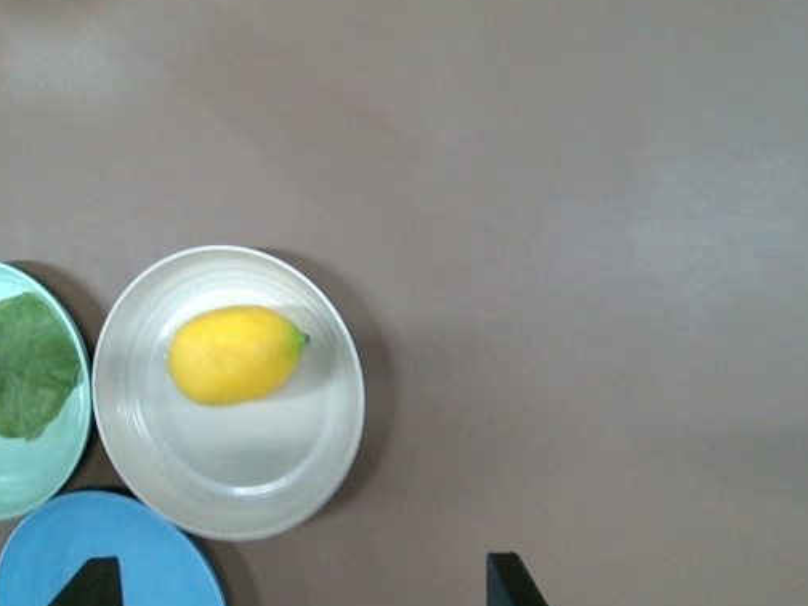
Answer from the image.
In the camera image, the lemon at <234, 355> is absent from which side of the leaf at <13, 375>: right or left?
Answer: left
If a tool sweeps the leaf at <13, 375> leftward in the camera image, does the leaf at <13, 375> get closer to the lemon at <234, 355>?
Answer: no
